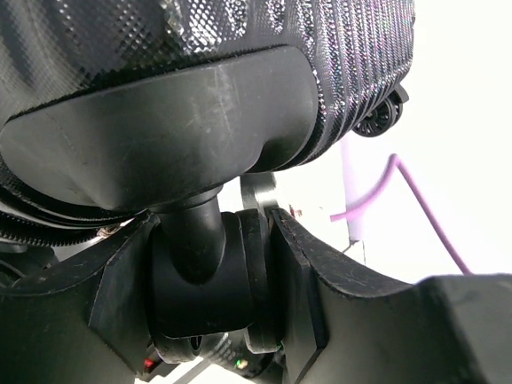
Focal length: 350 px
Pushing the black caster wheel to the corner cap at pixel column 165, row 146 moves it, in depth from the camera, closer
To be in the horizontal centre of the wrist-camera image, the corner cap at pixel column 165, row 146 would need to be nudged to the right.
